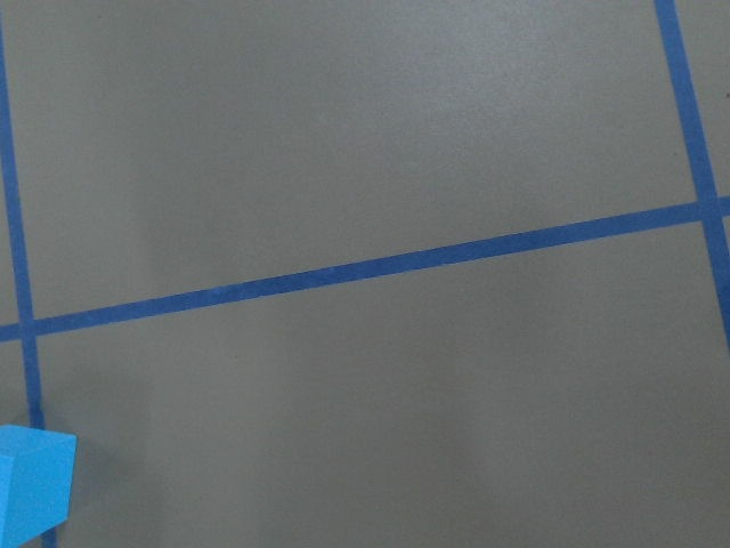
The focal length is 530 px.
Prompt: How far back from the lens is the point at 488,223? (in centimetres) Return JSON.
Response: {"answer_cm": 28.8}

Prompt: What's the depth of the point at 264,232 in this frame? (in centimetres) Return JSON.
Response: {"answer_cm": 30.6}

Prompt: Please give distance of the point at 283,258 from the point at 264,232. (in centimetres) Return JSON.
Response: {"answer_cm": 1.9}

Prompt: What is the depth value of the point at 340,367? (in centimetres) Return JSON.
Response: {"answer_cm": 29.5}

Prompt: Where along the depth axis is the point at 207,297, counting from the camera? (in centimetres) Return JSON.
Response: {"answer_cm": 30.9}

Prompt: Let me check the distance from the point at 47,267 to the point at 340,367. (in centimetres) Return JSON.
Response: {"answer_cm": 19.4}

